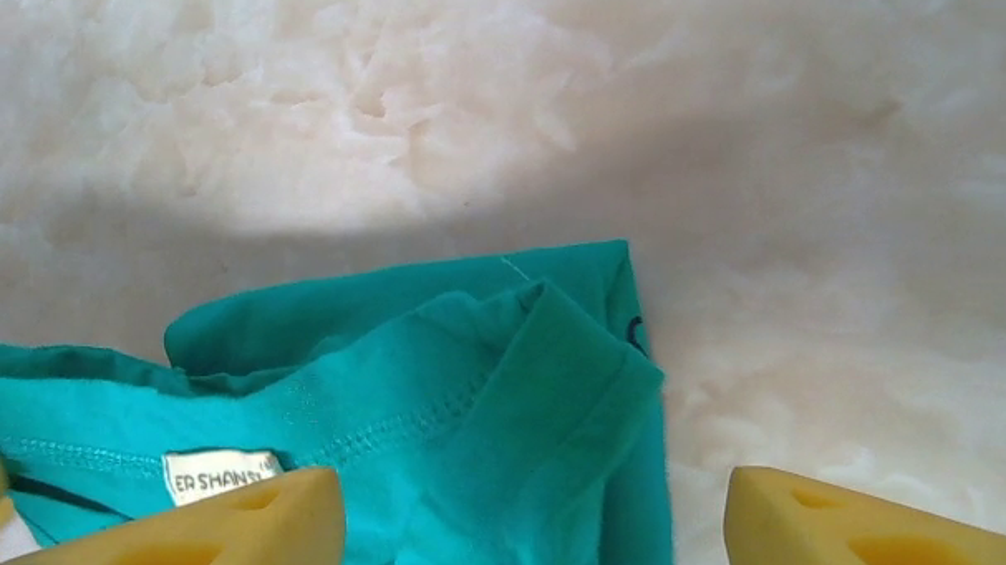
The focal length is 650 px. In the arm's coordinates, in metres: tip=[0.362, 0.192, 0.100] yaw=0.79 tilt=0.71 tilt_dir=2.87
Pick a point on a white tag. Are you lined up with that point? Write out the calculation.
White tag: pixel (204, 474)
Where the gripper would land, going straight down: (615, 456)
Gap right in the image ~ -0.093 m
Gap up in the image ~ -0.006 m
Image right, in the arm's axes = (cos(yaw), sin(yaw)) = (cos(0.79), sin(0.79)) = (0.704, 0.710)
Image up, in the arm's axes = (-sin(yaw), cos(yaw)) = (-0.710, 0.704)
Move = gap right * image right + gap up * image up = -0.093 * (0.704, 0.710) + (-0.006) * (-0.710, 0.704) = (-0.061, -0.070) m
Goal = tip + move = (0.362, 0.192) + (-0.061, -0.070) = (0.301, 0.122) m
Length of the move = sqrt((-0.061)**2 + (-0.070)**2) = 0.093 m
Lined up (within 0.02 m)? 0.093 >= 0.02, so no
